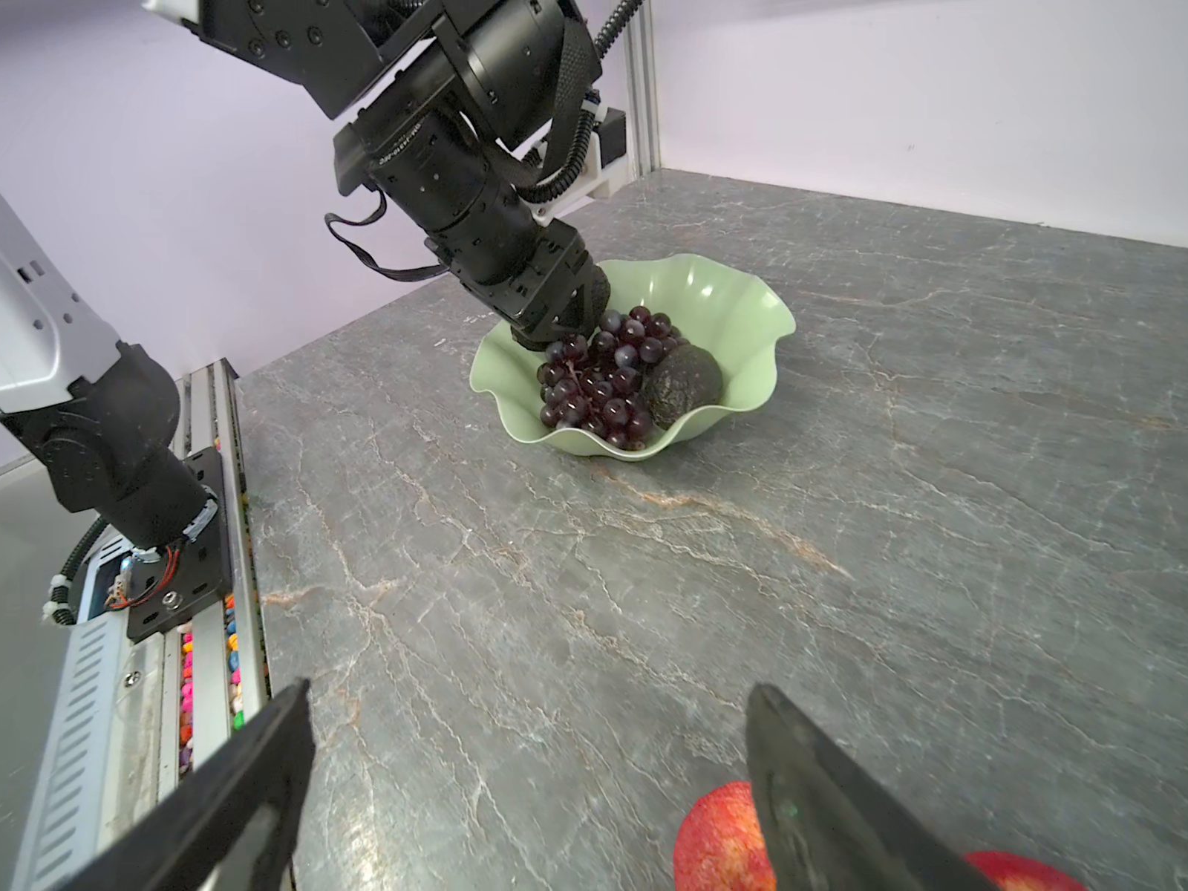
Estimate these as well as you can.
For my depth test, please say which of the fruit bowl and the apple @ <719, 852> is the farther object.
the fruit bowl
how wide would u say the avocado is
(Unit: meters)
0.056 metres
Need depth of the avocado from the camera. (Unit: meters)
0.317 metres
